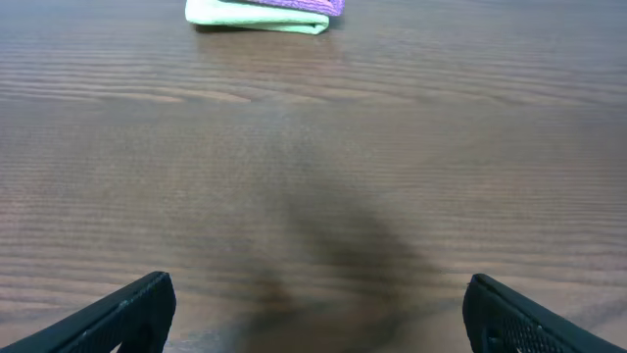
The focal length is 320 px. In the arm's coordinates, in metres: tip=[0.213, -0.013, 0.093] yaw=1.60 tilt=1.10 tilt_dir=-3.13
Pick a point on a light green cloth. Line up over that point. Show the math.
Light green cloth: at (212, 16)
Spot straight below the gripper: (305, 347)
Gap right in the picture ≈ -0.112 m
Gap up in the picture ≈ 0.316 m
Picture right, in the arm's axes = (cos(yaw), sin(yaw)) = (cos(1.60), sin(1.60)) = (-0.029, 1.000)
Picture up, in the arm's axes = (-sin(yaw), cos(yaw)) = (-1.000, -0.029)
Move = gap right · picture right + gap up · picture up = -0.112 · (-0.029, 1.000) + 0.316 · (-1.000, -0.029) = (-0.313, -0.121) m
Goal = tip + move = (0.213, -0.013) + (-0.313, -0.121) = (-0.100, -0.134) m
Distance to move = √((-0.313)² + (-0.121)²) = 0.336 m
Already lined up (within 0.02 m)? 0.336 ≥ 0.02, so no
